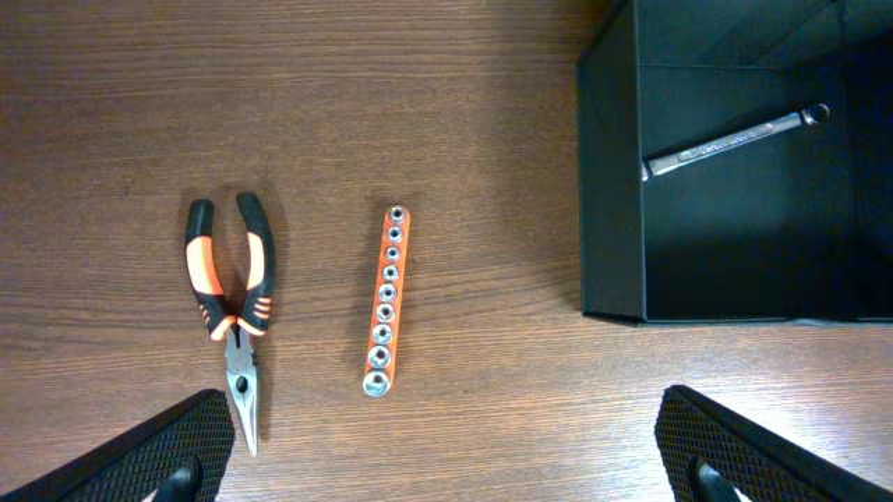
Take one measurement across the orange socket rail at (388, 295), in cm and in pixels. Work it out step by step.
Physical span ≈ 12.1 cm
Edge pixels: (376, 397), (399, 207)
Span in pixels = √((399 - 376)² + (397 - 207)²) = 191 px
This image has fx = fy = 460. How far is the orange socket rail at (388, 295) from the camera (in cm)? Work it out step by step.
Distance = focal length · physical span / span in pixels = 460 · 12.1 / 191 = 29.1 cm
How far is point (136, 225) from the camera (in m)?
0.301
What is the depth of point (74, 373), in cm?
29.1
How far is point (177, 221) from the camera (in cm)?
30.2
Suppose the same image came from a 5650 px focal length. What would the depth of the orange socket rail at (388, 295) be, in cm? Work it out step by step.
Distance = focal length · physical span / span in pixels = 5650 · 12.1 / 191 = 357.9 cm
